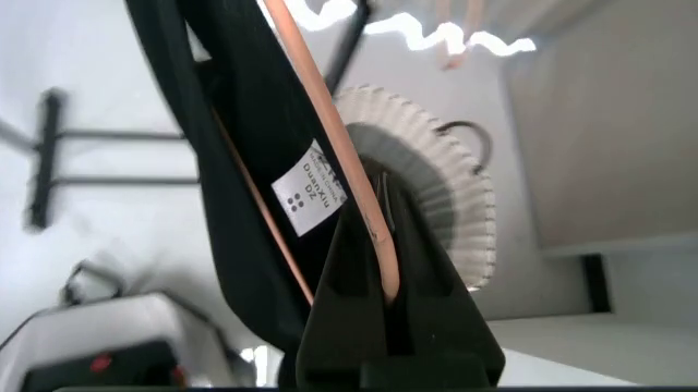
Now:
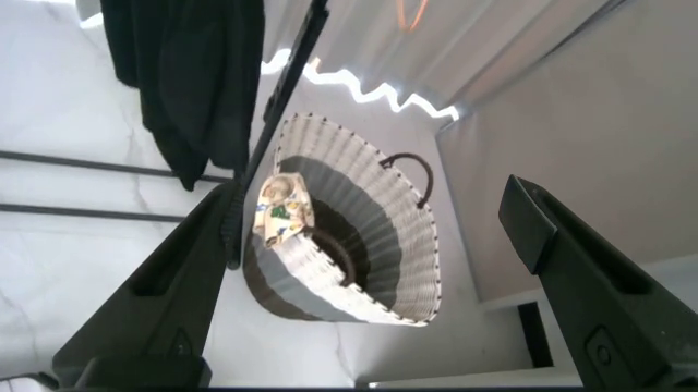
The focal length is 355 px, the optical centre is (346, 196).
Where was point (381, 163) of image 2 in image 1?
[438, 130]
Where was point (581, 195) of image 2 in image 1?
[666, 147]
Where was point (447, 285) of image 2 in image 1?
[506, 234]
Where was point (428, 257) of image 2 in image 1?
[479, 224]
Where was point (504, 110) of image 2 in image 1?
[583, 45]
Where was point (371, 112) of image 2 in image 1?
[430, 55]
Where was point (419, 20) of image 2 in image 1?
out of view
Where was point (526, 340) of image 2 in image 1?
[586, 286]
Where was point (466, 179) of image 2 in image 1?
[533, 123]
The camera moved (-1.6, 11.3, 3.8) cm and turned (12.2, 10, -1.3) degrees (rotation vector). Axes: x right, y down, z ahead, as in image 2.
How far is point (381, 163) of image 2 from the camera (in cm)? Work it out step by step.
Same point in image 1: (438, 130)
Lens distortion: small
With the camera's turn undone = (438, 130) rotated by (-12.2, -10, 1.3) degrees = (374, 209)
Shift in y = 209 − 163 = 46 px
Pixels from centre = 209 − 196 = 13 px
Depth = (focal length × move down − pixels from centre × move ahead) / shift = (355 × 11.3 − 13 × 3.8) / 46 = (4011.5 − 49.4) / 46 = 3962.1 / 46 = 86.1 cm
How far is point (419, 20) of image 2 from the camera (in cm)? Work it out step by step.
Same point in image 1: out of view, so can't triangulate
Estimated depth ≈ 124.1 cm
